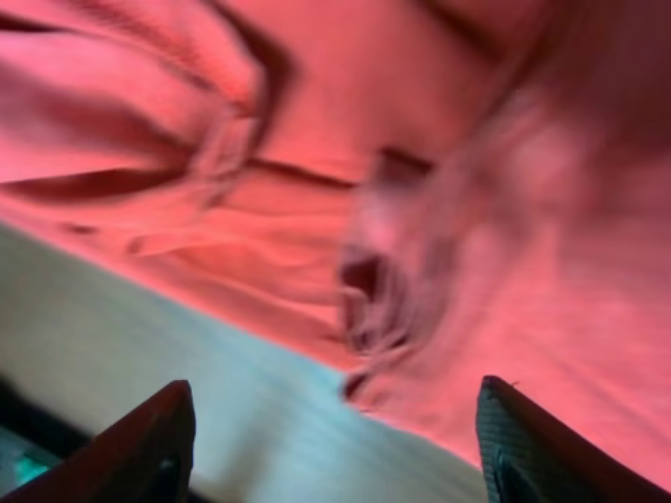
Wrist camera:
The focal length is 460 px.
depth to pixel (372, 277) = 5.5 inches
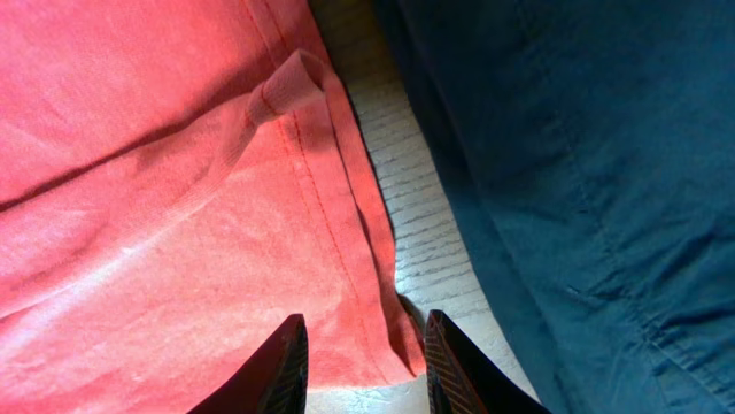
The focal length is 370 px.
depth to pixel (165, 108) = 5.3 inches
